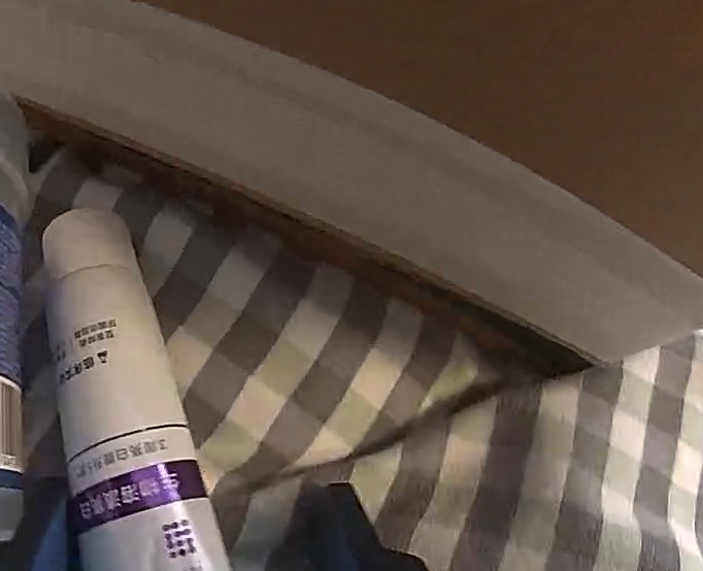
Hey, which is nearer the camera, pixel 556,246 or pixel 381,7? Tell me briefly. The nearer one is pixel 381,7.
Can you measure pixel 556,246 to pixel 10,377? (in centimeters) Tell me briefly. ~9.0 centimetres
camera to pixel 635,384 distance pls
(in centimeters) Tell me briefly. I'd estimate 14.1 centimetres.
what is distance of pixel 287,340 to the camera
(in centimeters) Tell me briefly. That's 13.3 centimetres.
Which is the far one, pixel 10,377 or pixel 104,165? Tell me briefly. Pixel 104,165 is farther.
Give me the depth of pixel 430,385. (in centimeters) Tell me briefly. Roughly 14.3 centimetres.
